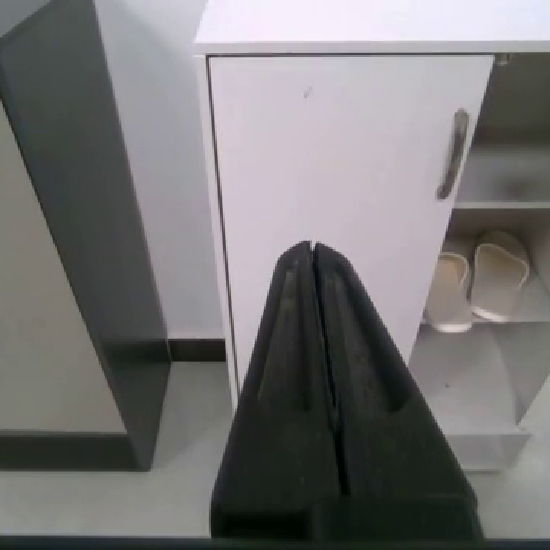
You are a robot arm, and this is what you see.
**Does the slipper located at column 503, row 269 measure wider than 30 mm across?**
Yep.

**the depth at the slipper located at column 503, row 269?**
Somewhere near 30.9 in.

